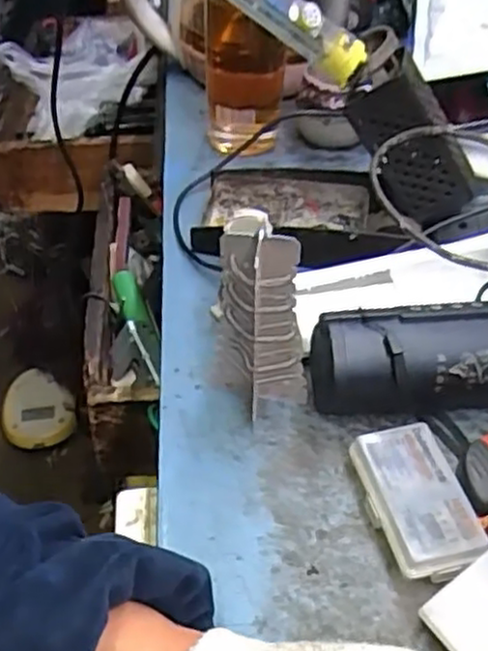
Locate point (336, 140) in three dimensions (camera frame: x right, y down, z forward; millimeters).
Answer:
(76, -150, 636)

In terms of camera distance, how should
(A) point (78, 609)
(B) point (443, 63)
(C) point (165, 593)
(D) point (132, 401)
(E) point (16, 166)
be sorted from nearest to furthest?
(A) point (78, 609)
(C) point (165, 593)
(D) point (132, 401)
(B) point (443, 63)
(E) point (16, 166)

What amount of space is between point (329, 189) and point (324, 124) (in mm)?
84

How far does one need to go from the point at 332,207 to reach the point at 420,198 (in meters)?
0.088

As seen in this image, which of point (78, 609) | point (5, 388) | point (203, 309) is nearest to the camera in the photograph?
point (78, 609)

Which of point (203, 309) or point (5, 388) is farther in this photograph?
point (5, 388)

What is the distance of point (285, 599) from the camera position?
1.136 feet

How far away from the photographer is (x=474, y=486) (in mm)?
365

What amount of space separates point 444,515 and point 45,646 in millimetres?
199

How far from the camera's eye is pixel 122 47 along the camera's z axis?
103.2cm

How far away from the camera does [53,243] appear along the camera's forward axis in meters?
1.715

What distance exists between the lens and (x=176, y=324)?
0.486m

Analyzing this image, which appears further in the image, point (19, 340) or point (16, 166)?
point (19, 340)

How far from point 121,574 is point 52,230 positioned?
1.522 meters

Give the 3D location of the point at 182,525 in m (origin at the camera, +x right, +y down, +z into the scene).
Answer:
(-0.032, 0.103, 0.375)

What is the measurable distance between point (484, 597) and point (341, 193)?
0.321 meters

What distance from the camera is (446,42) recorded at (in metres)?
0.710

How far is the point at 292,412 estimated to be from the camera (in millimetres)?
432

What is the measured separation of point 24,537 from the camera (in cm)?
30.7

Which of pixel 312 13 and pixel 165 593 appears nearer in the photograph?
pixel 165 593

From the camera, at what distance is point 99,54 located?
1.005 metres

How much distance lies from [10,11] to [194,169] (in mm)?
1389

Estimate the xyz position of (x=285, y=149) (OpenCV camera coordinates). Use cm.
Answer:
(3.5, -14.7, 65.4)
